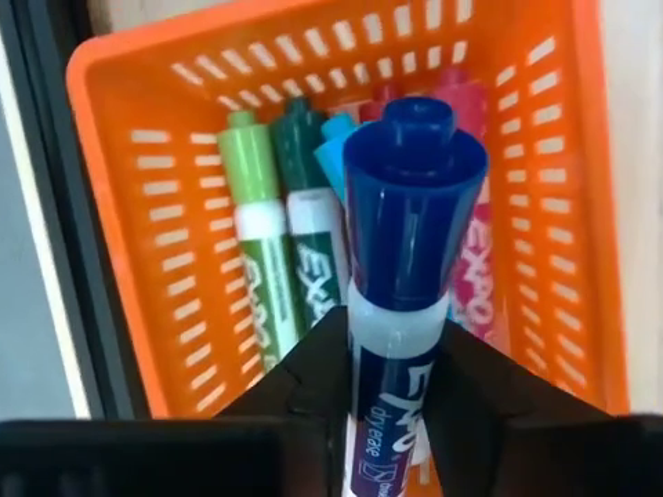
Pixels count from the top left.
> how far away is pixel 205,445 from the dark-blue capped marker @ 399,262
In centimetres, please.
3.7 centimetres
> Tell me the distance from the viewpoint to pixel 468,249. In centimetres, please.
12.2 centimetres
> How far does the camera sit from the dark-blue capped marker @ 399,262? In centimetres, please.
6.4 centimetres
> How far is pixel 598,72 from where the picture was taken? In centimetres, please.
8.1 centimetres
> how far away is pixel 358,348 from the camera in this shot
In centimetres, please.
8.0 centimetres
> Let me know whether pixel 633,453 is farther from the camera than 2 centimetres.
yes
